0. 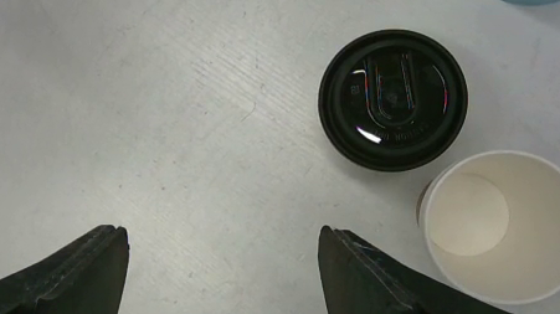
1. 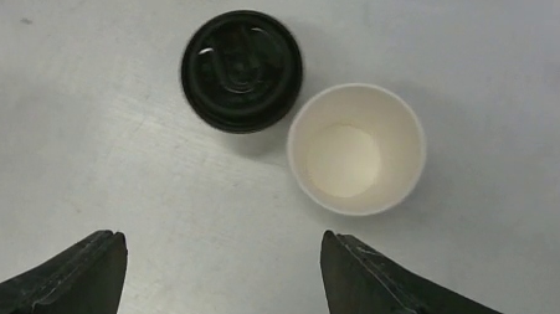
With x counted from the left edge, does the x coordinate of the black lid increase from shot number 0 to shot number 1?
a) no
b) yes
a
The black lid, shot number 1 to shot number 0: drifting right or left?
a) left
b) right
b
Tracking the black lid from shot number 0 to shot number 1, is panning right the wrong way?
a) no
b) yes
b
